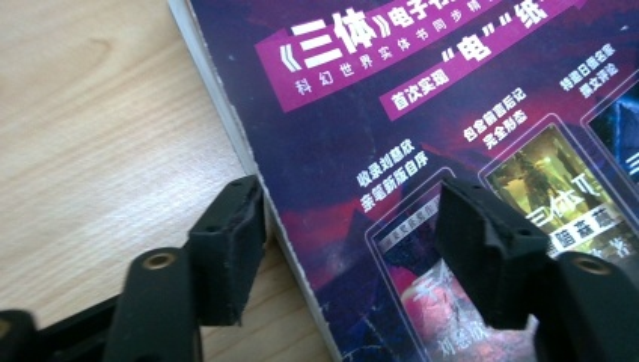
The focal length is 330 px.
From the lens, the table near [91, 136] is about 12 cm away.
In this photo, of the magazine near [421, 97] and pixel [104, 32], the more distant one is pixel [104, 32].
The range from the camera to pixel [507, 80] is 11 cm.
